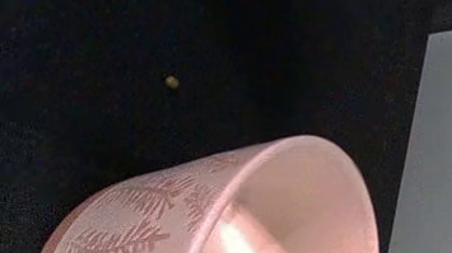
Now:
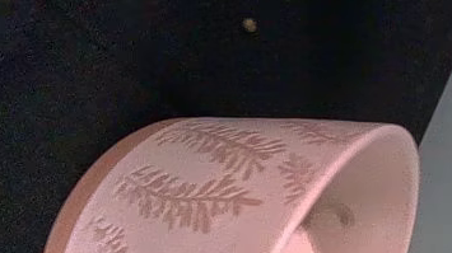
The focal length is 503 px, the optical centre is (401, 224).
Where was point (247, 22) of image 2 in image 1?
[169, 80]
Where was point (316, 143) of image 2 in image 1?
[219, 170]
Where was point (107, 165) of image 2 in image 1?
[57, 237]
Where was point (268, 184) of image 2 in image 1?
[175, 218]
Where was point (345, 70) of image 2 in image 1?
[294, 99]
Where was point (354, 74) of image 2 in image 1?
[306, 100]
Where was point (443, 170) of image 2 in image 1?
[451, 169]
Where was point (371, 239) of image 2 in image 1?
[338, 248]
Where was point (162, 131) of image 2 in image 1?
[102, 196]
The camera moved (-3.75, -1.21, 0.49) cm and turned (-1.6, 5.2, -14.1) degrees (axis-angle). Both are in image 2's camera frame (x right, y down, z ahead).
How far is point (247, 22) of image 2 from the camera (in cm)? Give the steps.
In image 1: (169, 80)
Lens distortion: small
Without the rotation = (169, 80) rotated by (1.6, -5.2, 14.1) degrees = (156, -3)
Parallax in x = 156 − 247 = -91 px
Pixels from centre = 156 − 401 = -245 px
Depth = (focal length × move right − pixels from centre × move ahead) ÷ parallax = (503 × (-3.75) − (-245) × 0.49) ÷ (-91) = (-1886.25 − (-120.05)) ÷ (-91) = -1766.2 ÷ (-91) = 19.4 cm
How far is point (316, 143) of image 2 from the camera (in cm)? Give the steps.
In image 1: (219, 170)
Lens distortion: small
Without the rotation = (219, 170) rotated by (1.6, -5.2, 14.1) degrees = (186, 103)
Parallax in x = 186 − 316 = -130 px
Pixels from centre = 186 − 401 = -215 px
Depth = (focal length × move right − pixels from centre × move ahead) ÷ parallax = (503 × (-3.75) − (-215) × 0.49) ÷ (-130) = (-1886.25 − (-105.35)) ÷ (-130) = -1780.9 ÷ (-130) = 13.7 cm
